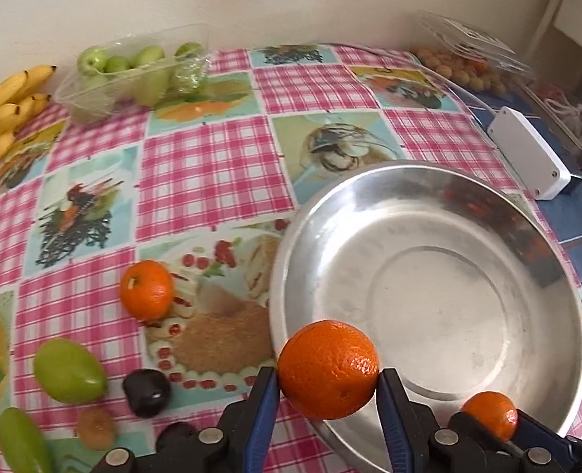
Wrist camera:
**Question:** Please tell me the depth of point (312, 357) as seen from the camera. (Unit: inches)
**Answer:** Around 4.1 inches.

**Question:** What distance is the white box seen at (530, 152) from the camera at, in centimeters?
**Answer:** Around 26.9 centimeters.

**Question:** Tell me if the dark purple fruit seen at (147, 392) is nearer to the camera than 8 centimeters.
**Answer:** No

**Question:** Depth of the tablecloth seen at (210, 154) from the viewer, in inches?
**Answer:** 10.7 inches, roughly.

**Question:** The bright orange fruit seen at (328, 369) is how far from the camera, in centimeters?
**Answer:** 10.2 centimeters from the camera.

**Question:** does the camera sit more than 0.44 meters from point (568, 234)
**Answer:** No

